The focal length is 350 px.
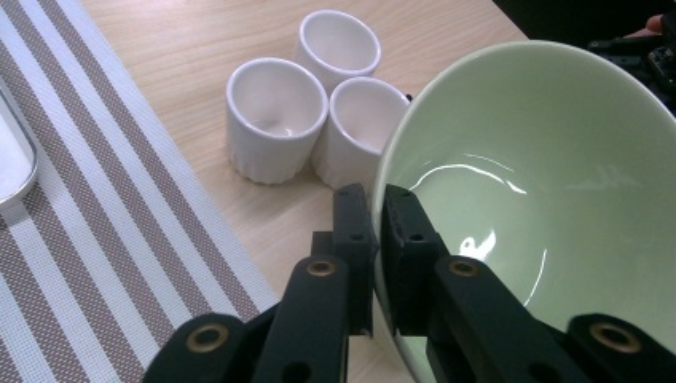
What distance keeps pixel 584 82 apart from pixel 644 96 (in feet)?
0.07

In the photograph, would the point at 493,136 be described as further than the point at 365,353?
No

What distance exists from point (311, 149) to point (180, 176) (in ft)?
0.31

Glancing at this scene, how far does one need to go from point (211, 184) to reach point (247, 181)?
2.6 cm

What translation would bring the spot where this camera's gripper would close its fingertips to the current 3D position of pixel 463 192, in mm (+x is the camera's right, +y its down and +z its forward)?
(57, -7, 71)

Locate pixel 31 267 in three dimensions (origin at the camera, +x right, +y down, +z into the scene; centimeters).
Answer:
(-17.6, 4.3, 19.6)

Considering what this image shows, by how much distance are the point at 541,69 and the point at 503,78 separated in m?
0.01

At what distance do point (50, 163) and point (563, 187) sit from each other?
307mm

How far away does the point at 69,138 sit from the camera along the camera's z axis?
0.762 feet

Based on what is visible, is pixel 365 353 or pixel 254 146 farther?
pixel 365 353

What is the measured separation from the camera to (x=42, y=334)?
0.19m

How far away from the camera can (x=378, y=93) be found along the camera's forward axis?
0.818 feet

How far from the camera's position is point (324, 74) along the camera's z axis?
0.24 m

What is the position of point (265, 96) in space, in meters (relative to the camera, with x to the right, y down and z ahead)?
(-0.052, -0.068, 0.248)

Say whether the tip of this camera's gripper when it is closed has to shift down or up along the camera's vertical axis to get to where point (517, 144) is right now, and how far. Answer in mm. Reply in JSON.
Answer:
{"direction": "up", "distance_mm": 32}

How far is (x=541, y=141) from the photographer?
17.2cm

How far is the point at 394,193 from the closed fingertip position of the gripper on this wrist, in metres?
0.01

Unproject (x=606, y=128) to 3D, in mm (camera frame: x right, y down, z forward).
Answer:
(120, -28, 153)

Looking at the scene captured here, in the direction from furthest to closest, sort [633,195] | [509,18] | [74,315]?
[509,18] > [74,315] > [633,195]

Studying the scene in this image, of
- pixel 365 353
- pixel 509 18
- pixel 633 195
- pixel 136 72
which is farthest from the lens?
pixel 509 18

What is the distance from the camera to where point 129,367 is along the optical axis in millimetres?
191

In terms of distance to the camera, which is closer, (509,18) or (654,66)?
(654,66)

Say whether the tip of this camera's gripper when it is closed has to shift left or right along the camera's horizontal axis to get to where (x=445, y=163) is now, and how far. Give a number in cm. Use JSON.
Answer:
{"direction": "right", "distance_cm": 4.7}

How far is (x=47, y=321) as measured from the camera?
0.619ft

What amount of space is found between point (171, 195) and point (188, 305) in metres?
0.07

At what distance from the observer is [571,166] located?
0.17 m

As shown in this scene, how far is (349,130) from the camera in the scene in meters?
0.29
